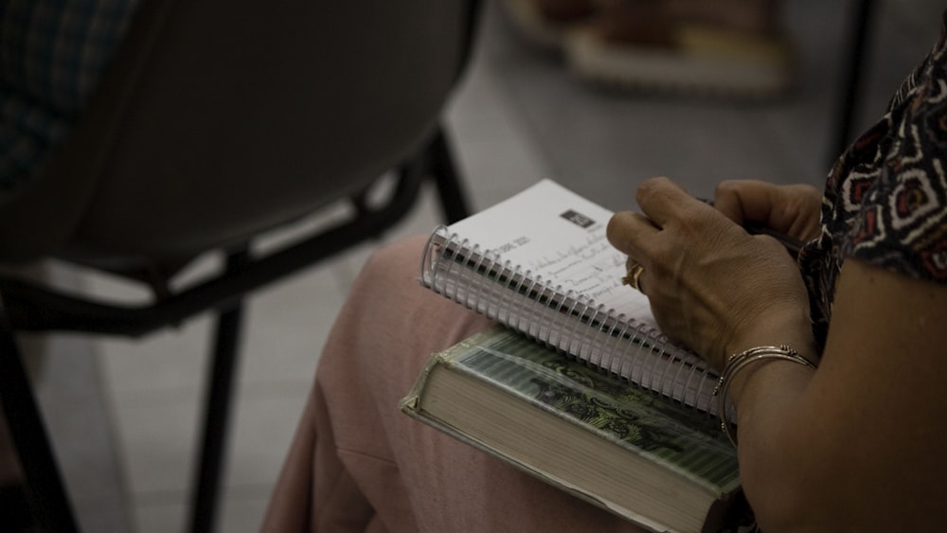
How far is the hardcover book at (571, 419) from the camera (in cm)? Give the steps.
Endpoints: (435, 357), (739, 499)
Physical size: about 20.0 cm
Size in the image = sqrt((739 - 435)^2 + (499 - 357)^2) = 336 px
Focal length: about 3820 px
Distance = focal length * physical size / size in the image = 3820 * 20.0 / 336 = 227.4 cm
